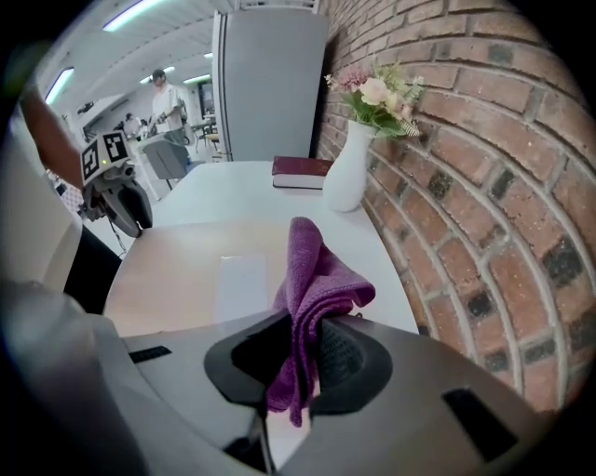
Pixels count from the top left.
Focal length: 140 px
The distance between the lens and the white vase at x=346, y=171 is 11 inches.
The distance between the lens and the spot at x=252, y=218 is 12 inches.
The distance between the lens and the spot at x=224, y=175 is 17 inches.
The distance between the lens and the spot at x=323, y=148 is 30 inches.
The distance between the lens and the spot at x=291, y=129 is 28 inches.
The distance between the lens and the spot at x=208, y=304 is 7 inches.
